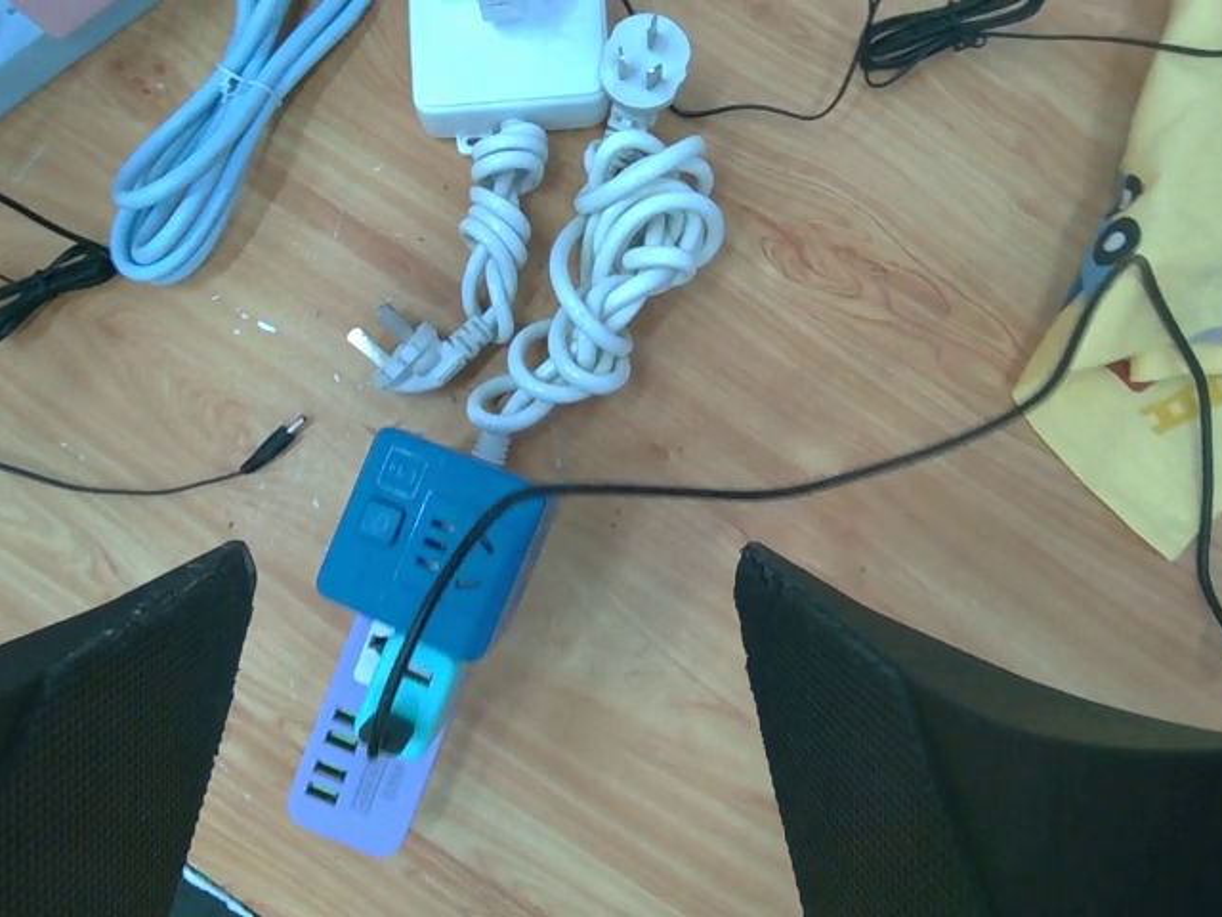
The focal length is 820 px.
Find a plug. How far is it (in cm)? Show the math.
Location: (648, 46)
Edges: (600, 71), (686, 71)
Apparent span = 686 - 600 = 86 px
True span ≈ 3.2 cm
Distance from the camera = focal length × true span / apparent span = 820 × 3.2 / 86 = 30.5 cm
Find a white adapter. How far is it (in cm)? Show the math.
Location: (501, 56)
Edges: (413, 69), (598, 69)
Apparent span = 598 - 413 = 185 px
True span ≈ 7.3 cm
Distance from the camera = focal length × true span / apparent span = 820 × 7.3 / 185 = 32.4 cm
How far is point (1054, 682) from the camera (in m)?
0.34
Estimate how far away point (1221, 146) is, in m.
0.30
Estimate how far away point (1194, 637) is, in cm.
33.3
